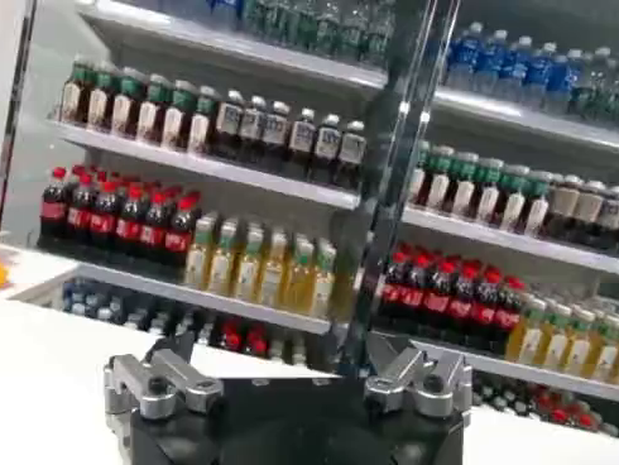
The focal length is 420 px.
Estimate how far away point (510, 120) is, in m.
1.175
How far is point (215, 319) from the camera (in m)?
1.349
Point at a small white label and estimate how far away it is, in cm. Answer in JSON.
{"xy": [577, 355], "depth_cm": 120.2}
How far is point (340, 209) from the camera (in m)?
1.381
